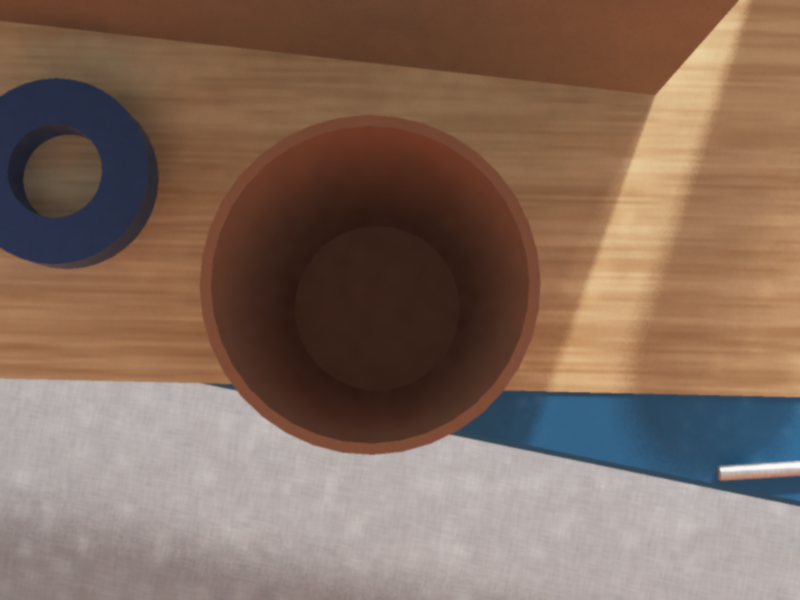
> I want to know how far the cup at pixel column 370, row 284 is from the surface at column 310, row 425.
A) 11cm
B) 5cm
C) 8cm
A) 11cm
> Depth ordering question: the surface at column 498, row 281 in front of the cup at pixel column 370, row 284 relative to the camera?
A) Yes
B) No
A) Yes
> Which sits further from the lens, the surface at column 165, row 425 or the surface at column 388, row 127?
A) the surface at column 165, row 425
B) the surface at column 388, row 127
A) the surface at column 165, row 425
